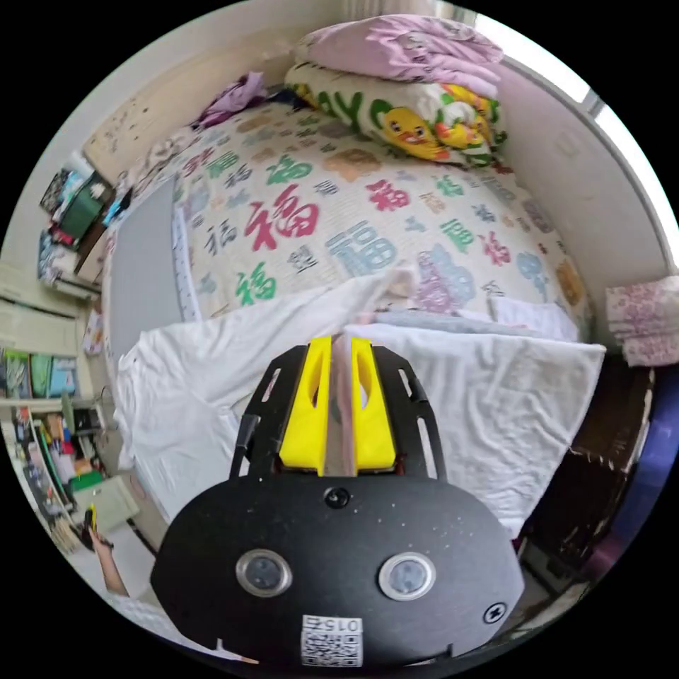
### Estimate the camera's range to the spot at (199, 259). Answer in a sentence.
That's 56.9 cm.

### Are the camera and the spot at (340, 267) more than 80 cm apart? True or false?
False

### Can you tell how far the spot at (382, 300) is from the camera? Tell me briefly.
Somewhere near 52.6 cm.

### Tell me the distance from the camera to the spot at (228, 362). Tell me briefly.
Roughly 51.1 cm.

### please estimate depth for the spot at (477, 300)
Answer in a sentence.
I'd estimate 53.0 cm.

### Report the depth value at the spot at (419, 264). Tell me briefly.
Roughly 54.0 cm from the viewpoint.

